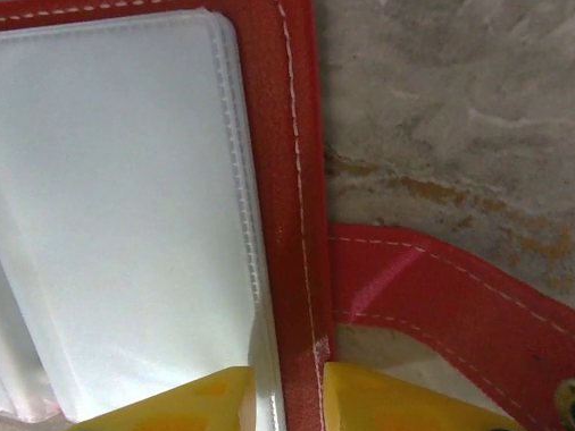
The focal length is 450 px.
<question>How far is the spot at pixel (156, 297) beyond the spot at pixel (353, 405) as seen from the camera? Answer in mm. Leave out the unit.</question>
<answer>21</answer>
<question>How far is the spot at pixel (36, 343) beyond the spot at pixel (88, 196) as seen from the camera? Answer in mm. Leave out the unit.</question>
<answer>26</answer>
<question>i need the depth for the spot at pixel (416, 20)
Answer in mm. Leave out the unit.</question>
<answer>64</answer>
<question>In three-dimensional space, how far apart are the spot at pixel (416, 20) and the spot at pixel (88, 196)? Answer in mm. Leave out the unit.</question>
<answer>67</answer>
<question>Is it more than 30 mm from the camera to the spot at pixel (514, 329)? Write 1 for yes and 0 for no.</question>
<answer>1</answer>
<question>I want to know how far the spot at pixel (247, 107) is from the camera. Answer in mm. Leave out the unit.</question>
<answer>73</answer>
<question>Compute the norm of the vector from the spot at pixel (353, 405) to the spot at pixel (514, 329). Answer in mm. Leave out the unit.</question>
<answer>29</answer>
